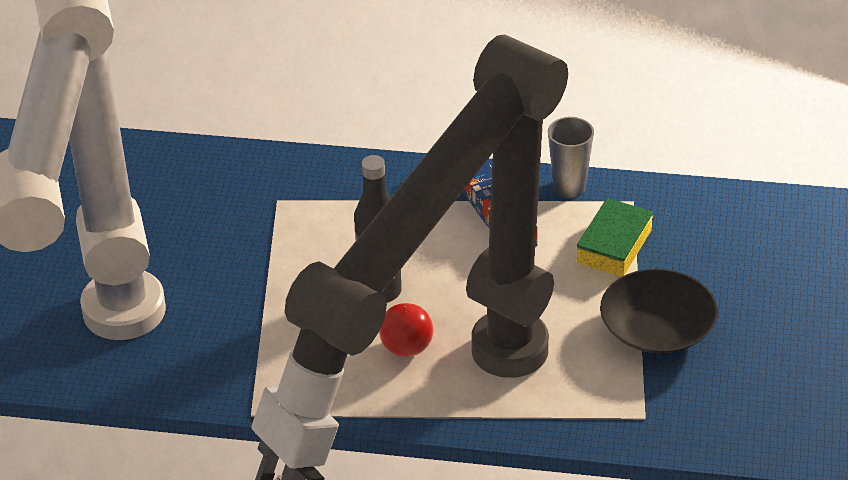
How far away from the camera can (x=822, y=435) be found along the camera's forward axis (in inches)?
113.29

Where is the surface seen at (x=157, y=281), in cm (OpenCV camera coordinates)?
(-36.7, 5.7, 307.0)

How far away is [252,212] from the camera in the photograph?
10.570ft

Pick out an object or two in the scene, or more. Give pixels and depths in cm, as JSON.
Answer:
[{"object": "cup", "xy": [570, 155], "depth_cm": 316.0}, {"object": "sponge", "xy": [614, 237], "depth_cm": 310.6}]

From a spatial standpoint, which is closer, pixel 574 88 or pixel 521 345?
pixel 521 345

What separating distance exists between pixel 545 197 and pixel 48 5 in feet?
2.82

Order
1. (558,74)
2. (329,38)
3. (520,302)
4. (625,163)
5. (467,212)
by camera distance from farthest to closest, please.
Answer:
(329,38) → (625,163) → (467,212) → (520,302) → (558,74)

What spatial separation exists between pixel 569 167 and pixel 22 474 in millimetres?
1103

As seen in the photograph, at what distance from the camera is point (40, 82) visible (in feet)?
8.77

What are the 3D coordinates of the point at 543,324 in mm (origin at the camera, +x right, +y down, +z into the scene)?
(160, 113, 2986)

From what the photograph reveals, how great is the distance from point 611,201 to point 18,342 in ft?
2.79

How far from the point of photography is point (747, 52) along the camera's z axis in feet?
14.53

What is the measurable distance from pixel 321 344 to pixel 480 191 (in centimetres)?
71.6

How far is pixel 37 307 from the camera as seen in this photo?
308.8cm

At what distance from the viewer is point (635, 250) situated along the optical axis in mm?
3116

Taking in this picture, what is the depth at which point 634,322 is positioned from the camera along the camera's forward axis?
3028 mm

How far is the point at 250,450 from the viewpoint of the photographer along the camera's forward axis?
368.4 centimetres
